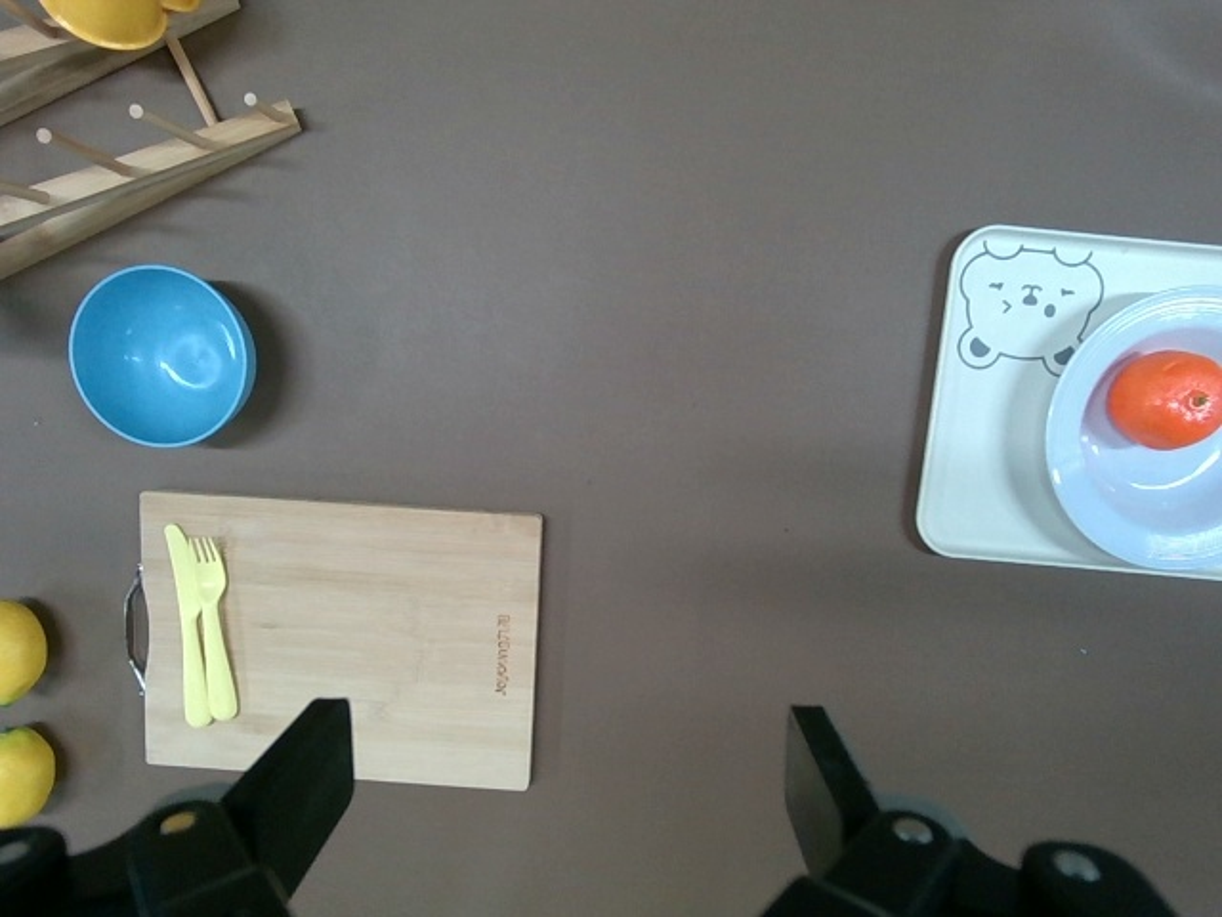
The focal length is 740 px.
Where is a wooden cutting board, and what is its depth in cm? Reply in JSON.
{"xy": [396, 610], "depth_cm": 61.0}
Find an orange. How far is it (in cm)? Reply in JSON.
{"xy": [1165, 400], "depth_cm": 54.2}
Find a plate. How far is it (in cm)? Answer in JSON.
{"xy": [1148, 505], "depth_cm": 60.3}
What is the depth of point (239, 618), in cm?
61.2
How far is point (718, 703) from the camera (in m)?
0.63
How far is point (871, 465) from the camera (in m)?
0.60
